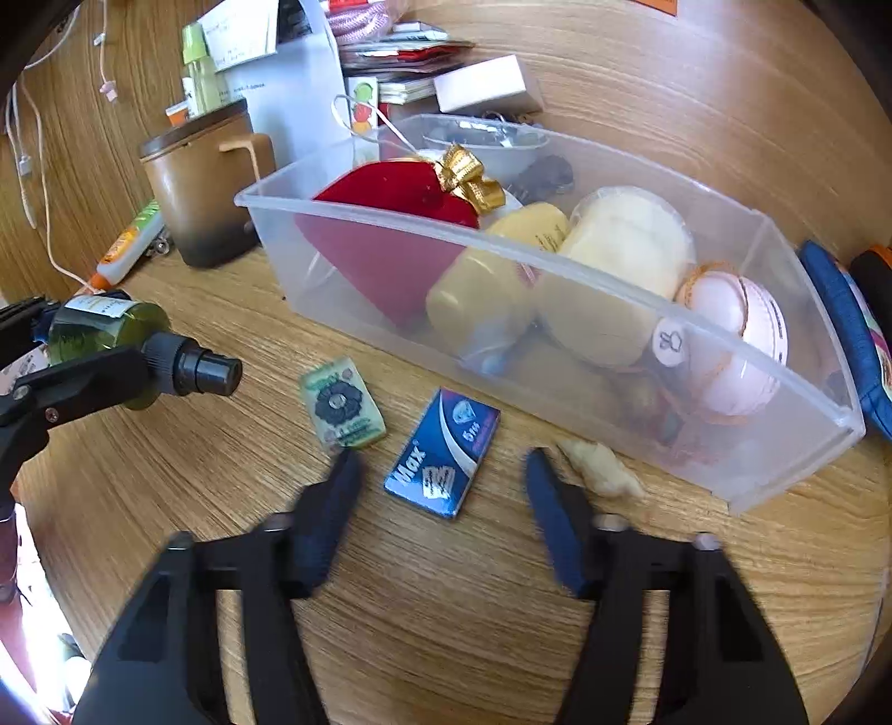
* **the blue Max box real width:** 0.03 m
